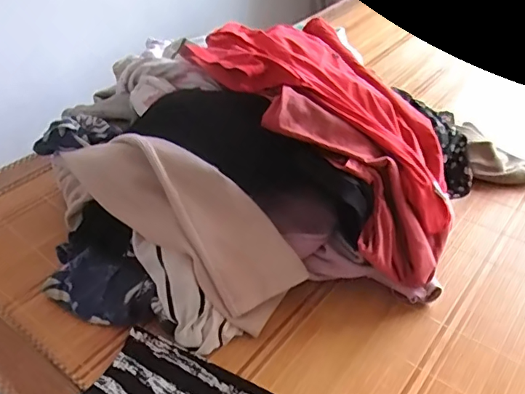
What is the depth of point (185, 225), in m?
0.55
